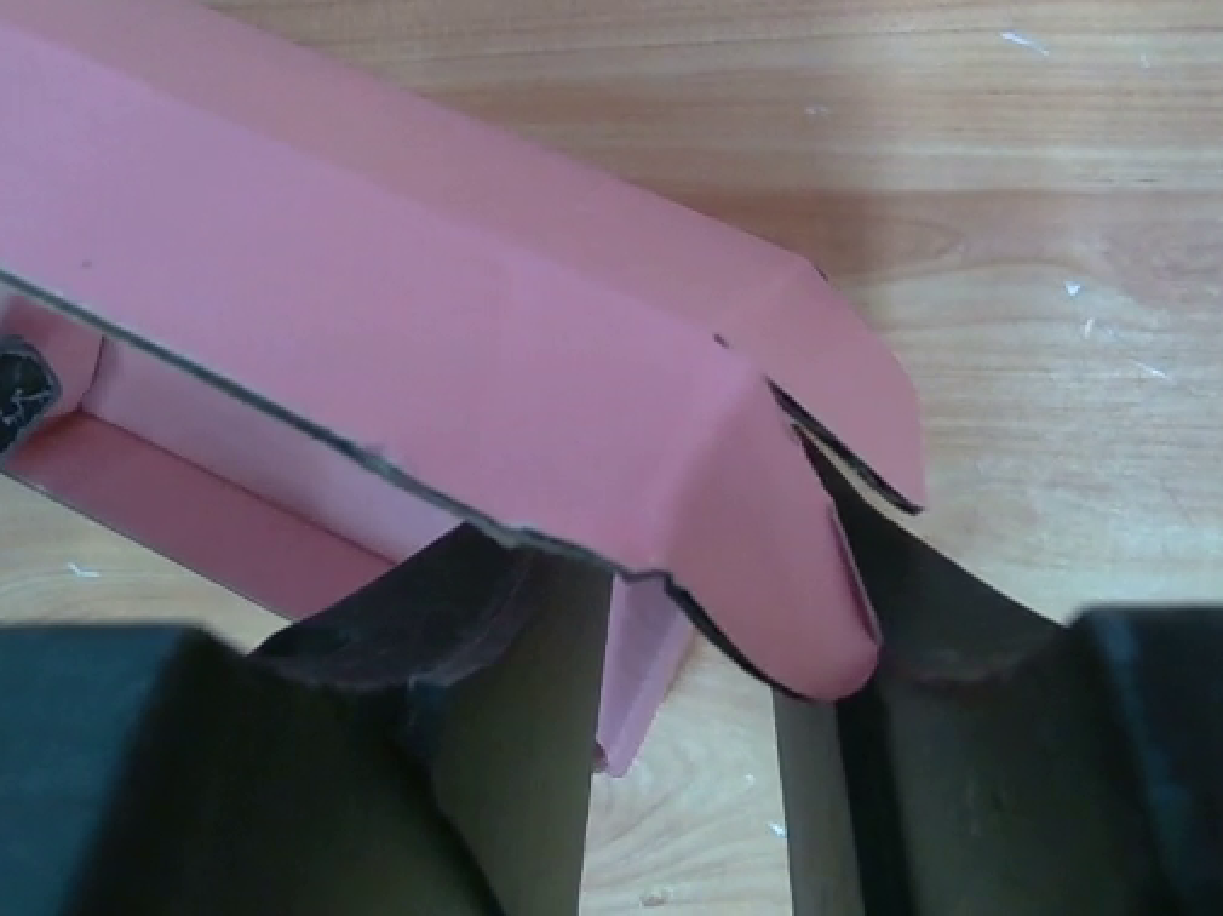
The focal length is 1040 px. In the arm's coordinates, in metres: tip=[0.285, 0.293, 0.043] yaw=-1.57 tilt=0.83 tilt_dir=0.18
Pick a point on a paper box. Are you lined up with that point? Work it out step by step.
Paper box: at (391, 333)
Spot straight below the gripper: (692, 422)
Offset right in the picture ≈ -0.002 m
Offset up in the picture ≈ 0.022 m
Picture right, in the arm's axes = (cos(yaw), sin(yaw)) = (cos(-1.57), sin(-1.57)) = (0.001, -1.000)
Picture up, in the arm's axes = (-sin(yaw), cos(yaw)) = (1.000, 0.001)
Move = offset right × picture right + offset up × picture up = -0.002 × (0.001, -1.000) + 0.022 × (1.000, 0.001) = (0.022, 0.002) m
Goal = tip + move = (0.285, 0.293) + (0.022, 0.002) = (0.307, 0.295) m
Length of the move = √(0.022² + 0.002²) = 0.022 m
Lined up (within 0.02 m)? 0.022 ≥ 0.02, so no
